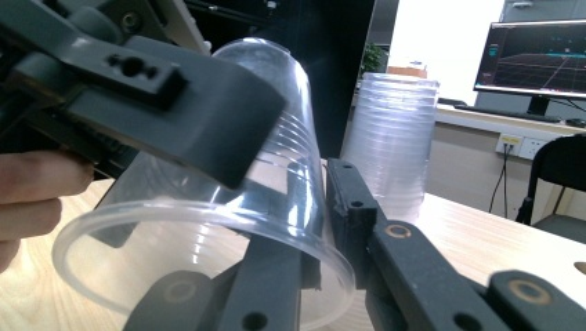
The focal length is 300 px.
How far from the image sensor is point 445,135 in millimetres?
1445

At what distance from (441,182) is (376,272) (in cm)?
158.2

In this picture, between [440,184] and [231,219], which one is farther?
[440,184]

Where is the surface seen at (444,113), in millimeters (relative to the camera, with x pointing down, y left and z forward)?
(-244, -721, 1420)

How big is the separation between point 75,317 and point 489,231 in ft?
1.539

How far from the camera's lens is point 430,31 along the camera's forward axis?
1.957 m

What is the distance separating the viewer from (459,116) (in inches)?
54.19

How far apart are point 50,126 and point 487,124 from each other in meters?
1.530

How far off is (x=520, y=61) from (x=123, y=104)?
1920 millimetres

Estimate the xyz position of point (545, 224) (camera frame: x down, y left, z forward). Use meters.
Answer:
(0.202, -0.861, 1.015)

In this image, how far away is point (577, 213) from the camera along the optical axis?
3.802 ft

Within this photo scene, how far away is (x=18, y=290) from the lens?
9.02 inches

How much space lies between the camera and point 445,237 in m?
0.379

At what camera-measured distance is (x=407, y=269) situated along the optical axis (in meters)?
0.059

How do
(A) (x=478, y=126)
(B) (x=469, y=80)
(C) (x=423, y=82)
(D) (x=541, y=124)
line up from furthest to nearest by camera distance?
(B) (x=469, y=80) > (A) (x=478, y=126) > (D) (x=541, y=124) > (C) (x=423, y=82)

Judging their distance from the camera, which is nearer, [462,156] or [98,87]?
[98,87]

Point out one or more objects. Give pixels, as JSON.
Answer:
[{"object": "clear plastic cup", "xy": [228, 228]}]

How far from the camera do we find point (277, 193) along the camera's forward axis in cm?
7.6
